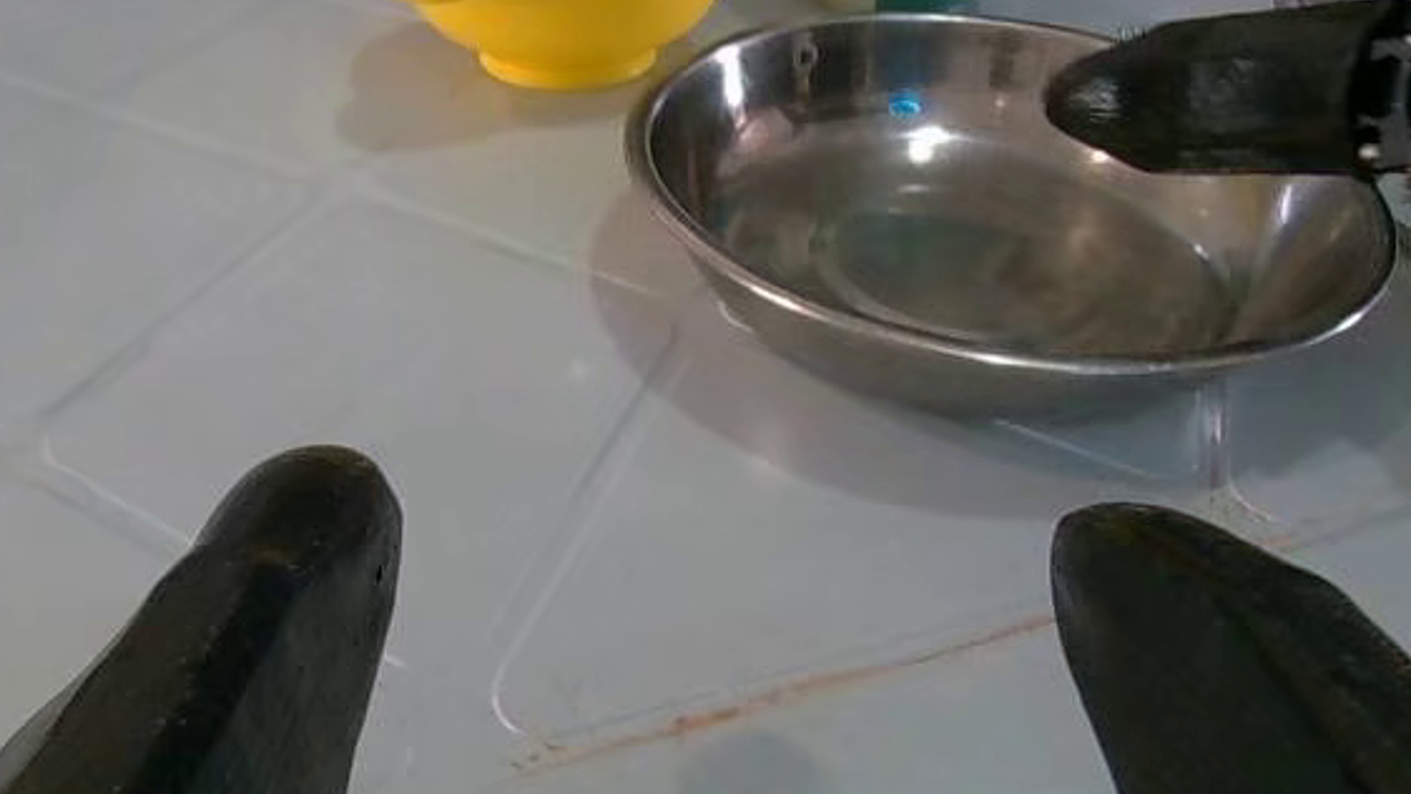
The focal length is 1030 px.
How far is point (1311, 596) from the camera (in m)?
0.07
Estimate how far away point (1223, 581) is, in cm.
7.7
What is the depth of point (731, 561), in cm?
17.5
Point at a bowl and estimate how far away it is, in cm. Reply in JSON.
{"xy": [867, 182], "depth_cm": 26.5}
